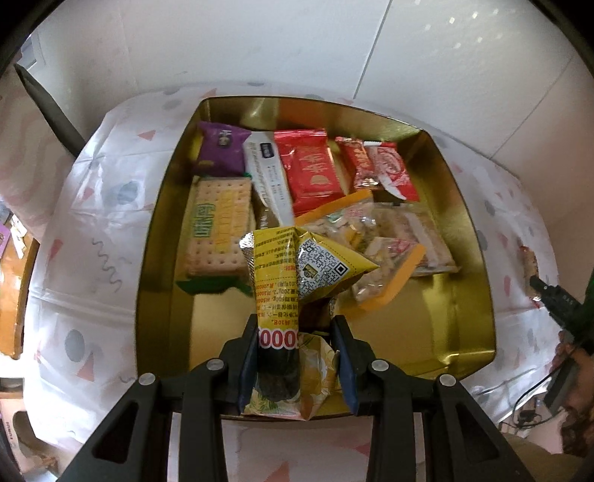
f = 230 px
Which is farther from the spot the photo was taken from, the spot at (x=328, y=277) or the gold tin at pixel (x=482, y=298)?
The gold tin at pixel (x=482, y=298)
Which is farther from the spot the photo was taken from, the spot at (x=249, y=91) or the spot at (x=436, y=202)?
The spot at (x=249, y=91)
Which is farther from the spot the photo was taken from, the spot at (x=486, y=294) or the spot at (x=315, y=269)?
The spot at (x=486, y=294)
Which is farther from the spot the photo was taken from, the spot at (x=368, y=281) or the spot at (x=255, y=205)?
The spot at (x=255, y=205)
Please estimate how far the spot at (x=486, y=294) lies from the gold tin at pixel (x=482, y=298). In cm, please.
0.7 cm
